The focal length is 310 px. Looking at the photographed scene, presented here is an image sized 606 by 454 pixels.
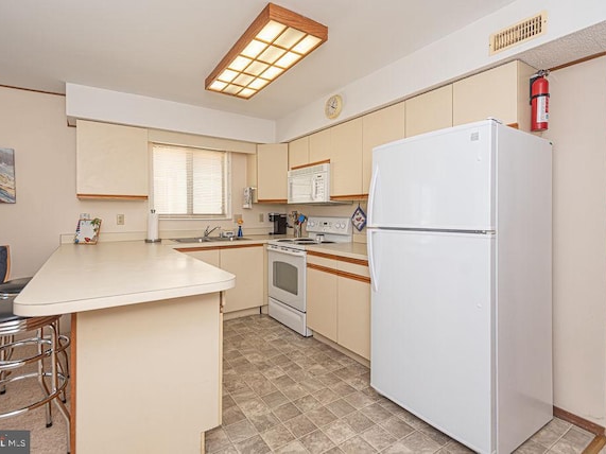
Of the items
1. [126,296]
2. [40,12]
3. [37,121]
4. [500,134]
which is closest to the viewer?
[126,296]

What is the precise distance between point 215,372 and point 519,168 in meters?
1.88

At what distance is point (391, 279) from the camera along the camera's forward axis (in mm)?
1968

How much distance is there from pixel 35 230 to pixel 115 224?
670 mm

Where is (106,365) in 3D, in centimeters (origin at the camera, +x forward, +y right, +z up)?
(130, -83, -59)

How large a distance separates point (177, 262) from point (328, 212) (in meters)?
2.11

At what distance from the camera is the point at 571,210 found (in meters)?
1.90

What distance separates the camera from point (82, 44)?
2.16 metres

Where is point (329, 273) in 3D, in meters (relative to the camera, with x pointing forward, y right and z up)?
(2.80, 0.24, -0.42)

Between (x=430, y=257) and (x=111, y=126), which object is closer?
(x=430, y=257)

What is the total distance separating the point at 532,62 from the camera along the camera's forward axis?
185cm

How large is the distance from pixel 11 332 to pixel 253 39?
1.99 meters

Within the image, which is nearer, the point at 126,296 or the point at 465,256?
the point at 126,296

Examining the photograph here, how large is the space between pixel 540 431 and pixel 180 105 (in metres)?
3.98

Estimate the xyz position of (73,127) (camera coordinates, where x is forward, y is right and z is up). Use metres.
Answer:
(3.10, -2.33, 1.01)

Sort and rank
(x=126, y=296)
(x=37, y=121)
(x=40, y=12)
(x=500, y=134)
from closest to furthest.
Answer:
(x=126, y=296) < (x=500, y=134) < (x=40, y=12) < (x=37, y=121)

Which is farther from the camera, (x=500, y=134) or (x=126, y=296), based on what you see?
(x=500, y=134)

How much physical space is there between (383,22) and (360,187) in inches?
50.2

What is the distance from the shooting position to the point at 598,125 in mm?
1793

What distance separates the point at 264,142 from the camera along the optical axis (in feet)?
13.1

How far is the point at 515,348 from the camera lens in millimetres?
1621

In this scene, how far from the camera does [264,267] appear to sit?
374 centimetres

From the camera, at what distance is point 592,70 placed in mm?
1811
